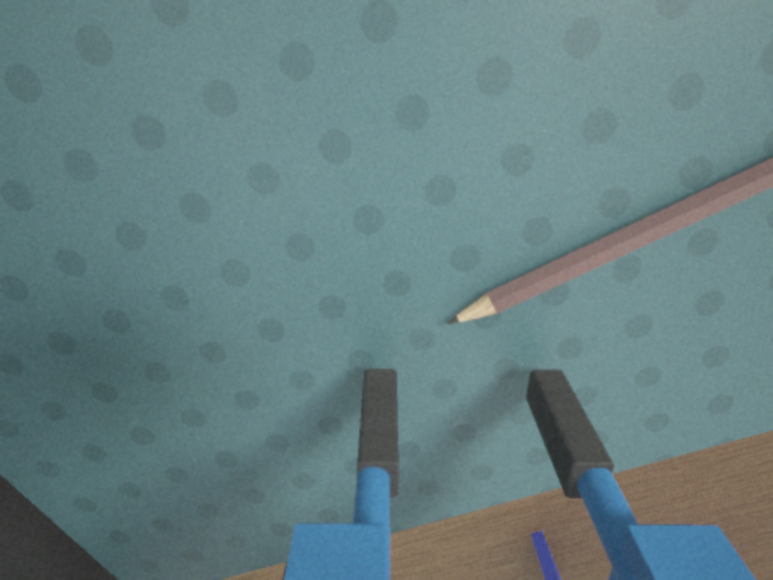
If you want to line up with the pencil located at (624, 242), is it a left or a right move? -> right
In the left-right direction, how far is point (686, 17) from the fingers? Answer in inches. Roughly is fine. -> Estimate: 2 inches to the right.
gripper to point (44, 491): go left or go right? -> Going by the photo, left.
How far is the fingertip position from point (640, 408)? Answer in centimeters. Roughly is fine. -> I'd put it at 7 centimeters.
